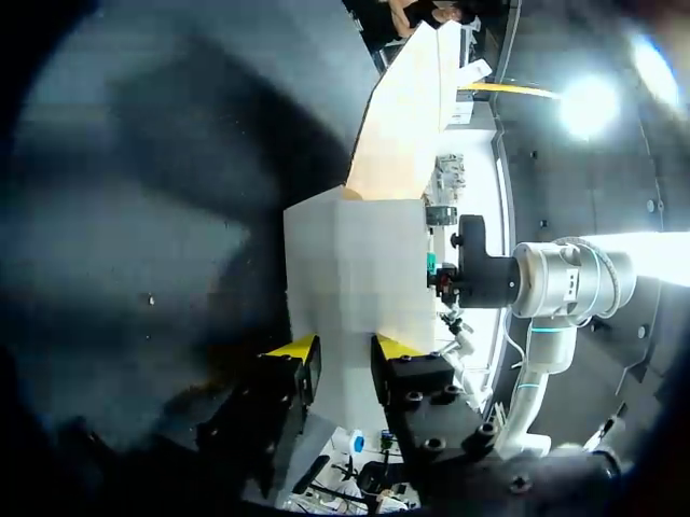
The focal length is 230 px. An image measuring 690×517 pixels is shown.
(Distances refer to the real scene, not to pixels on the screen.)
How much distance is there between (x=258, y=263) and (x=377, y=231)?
6.3cm

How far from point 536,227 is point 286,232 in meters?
5.037

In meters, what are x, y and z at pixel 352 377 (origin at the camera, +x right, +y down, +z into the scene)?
(0.003, 0.070, 0.114)

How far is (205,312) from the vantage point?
0.078m

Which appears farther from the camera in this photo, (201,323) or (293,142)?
(293,142)

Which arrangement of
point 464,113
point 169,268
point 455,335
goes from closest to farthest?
point 169,268 → point 455,335 → point 464,113

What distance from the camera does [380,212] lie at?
11.2 centimetres

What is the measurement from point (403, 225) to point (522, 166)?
17.023 ft

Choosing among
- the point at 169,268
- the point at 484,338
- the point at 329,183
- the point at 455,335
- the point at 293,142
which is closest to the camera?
the point at 169,268

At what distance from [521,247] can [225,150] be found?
1.021ft

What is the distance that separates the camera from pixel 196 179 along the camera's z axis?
0.074 metres

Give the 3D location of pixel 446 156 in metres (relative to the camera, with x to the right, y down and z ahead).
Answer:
(2.227, -2.146, 4.411)

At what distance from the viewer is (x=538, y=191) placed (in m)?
3.129

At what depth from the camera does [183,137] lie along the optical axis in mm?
64

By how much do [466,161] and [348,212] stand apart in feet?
17.521

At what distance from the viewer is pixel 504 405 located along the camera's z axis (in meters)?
3.462

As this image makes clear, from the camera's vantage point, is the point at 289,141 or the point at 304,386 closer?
the point at 304,386

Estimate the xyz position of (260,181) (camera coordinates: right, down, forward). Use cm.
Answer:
(-4.6, -3.8, 11.1)

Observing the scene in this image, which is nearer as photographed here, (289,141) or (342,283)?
(342,283)

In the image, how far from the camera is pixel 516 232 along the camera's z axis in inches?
144.65

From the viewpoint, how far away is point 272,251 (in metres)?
0.122

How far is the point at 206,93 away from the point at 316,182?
0.361 ft

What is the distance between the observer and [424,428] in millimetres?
48
